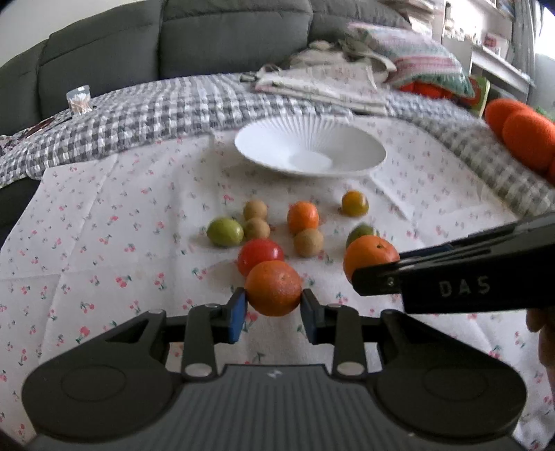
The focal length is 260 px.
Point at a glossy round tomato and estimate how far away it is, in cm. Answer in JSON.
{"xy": [257, 251], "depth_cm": 20.5}
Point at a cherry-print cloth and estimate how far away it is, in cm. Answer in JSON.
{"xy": [110, 241], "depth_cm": 24.9}
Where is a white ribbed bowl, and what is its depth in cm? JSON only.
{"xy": [315, 146], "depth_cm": 38.8}
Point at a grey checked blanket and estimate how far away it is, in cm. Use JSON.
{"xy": [139, 115], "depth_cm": 42.1}
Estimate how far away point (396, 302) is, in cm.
19.4
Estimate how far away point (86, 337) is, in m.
0.165
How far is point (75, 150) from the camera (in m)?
0.384
